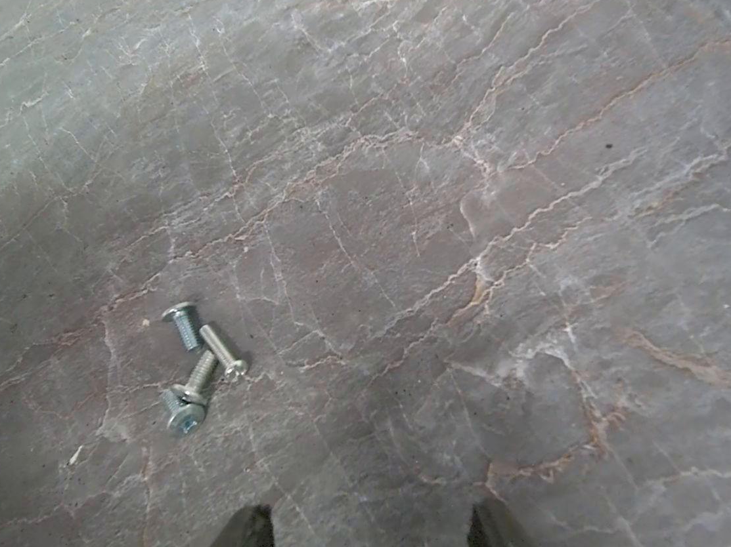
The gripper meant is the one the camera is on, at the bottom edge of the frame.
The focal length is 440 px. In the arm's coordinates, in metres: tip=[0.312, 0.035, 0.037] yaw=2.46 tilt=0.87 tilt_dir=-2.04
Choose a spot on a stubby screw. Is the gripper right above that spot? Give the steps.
Stubby screw: at (219, 346)
Going straight down, the gripper lands at: (398, 527)
Offset right in the image: about -0.059 m
Offset up in the image: about 0.051 m
Image right, in the arm's axes = (cos(yaw), sin(yaw)) = (cos(2.46), sin(2.46)) = (-0.777, 0.630)
Image up, in the arm's axes = (-sin(yaw), cos(yaw)) = (-0.630, -0.777)
Move = offset right * image right + offset up * image up = -0.059 * (-0.777, 0.630) + 0.051 * (-0.630, -0.777) = (0.014, -0.077) m
Target = tip + move = (0.312, 0.035) + (0.014, -0.077) = (0.326, -0.042) m
Length of the move = sqrt(0.014^2 + (-0.077)^2) = 0.078 m
Lined up (within 0.02 m)? 0.078 >= 0.02, so no
